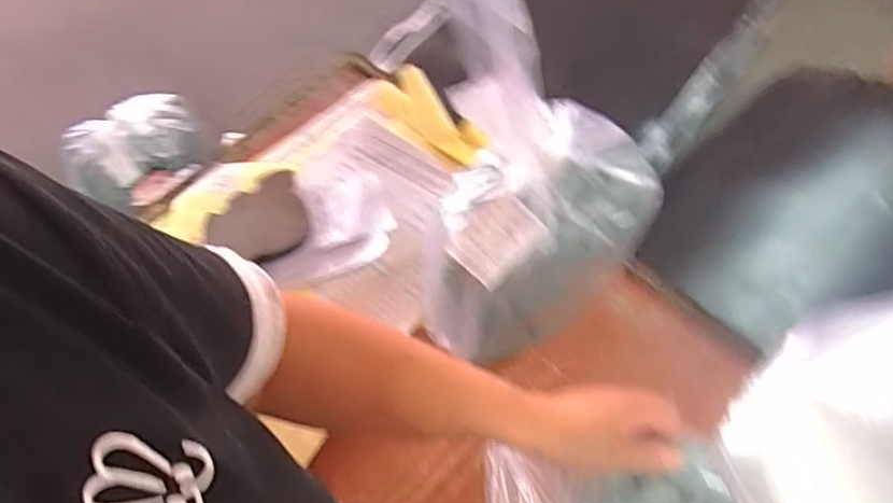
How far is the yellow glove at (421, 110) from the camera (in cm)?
78.0
